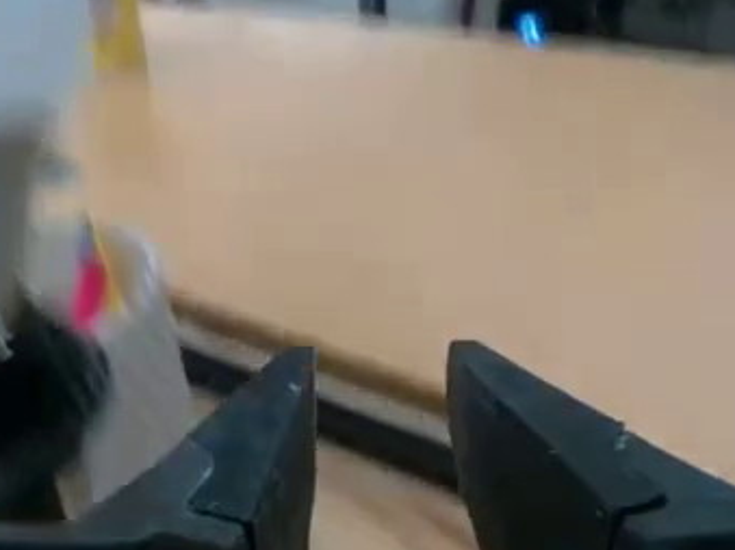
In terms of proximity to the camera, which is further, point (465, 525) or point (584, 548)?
point (465, 525)

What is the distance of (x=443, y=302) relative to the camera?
0.485 meters

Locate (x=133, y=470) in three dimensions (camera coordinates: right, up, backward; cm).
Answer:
(-10.8, -9.0, -31.7)

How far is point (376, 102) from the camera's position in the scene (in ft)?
2.592

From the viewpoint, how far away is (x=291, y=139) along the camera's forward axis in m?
0.717

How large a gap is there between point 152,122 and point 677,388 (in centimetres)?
59.4

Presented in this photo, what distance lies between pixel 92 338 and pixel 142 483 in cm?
22.5

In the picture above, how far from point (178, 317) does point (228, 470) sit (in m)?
0.449

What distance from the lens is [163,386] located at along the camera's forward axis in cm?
31.6

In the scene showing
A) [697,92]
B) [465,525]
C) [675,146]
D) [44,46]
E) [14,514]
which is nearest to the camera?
[44,46]

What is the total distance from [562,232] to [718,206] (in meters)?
0.136

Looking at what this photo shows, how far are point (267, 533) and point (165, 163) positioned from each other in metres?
0.654

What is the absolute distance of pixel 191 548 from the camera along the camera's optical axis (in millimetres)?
43

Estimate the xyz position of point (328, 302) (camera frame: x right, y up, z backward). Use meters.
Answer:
(-0.028, -0.018, -0.487)

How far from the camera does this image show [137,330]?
11.43 inches

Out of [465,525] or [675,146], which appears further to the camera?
[675,146]

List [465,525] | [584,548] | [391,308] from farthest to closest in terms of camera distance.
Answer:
1. [391,308]
2. [465,525]
3. [584,548]

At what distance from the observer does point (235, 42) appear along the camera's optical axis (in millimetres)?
1010

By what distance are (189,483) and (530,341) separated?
40.4cm

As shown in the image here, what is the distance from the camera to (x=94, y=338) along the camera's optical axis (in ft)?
0.891

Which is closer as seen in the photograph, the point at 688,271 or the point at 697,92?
the point at 688,271

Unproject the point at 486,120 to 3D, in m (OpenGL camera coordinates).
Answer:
(0.123, 0.163, -0.745)

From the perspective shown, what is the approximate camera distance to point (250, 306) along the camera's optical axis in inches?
19.03
